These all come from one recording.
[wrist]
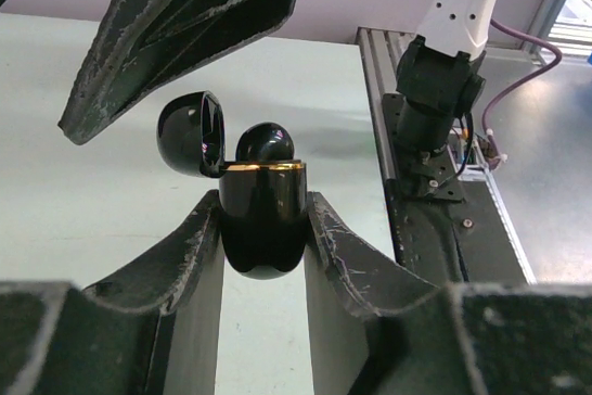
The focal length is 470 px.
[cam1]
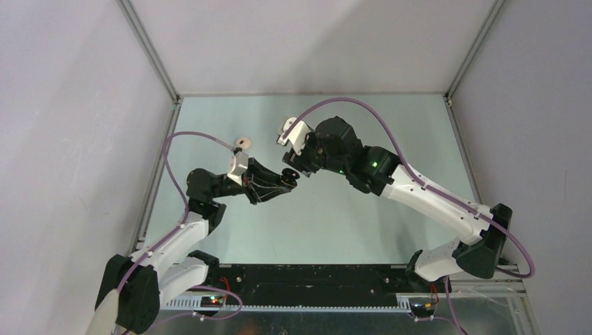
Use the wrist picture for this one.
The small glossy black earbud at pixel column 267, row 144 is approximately 14mm in width.
